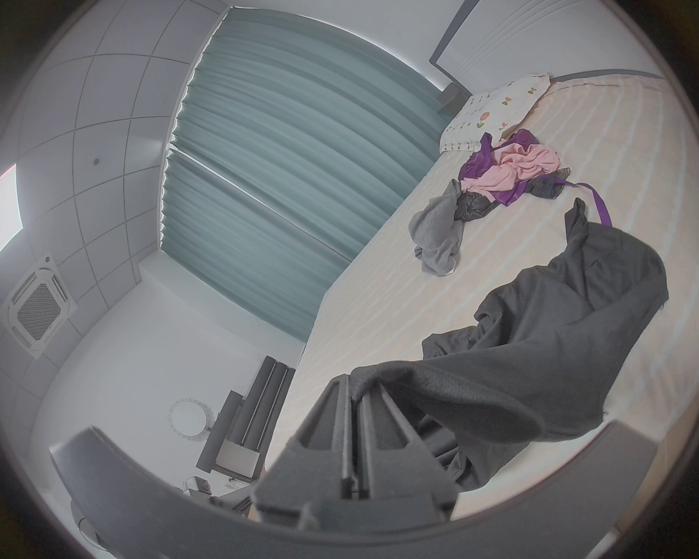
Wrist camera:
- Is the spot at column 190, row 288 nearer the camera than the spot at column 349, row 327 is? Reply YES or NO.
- NO.
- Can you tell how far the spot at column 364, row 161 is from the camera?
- Approx. 1.39 meters.
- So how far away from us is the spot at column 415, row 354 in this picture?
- Approx. 0.40 meters.
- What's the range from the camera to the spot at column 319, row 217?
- Approx. 1.72 meters.
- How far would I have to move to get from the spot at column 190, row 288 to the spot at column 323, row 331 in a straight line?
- Approx. 2.42 meters.
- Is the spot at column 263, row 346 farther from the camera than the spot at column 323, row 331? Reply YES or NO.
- YES.
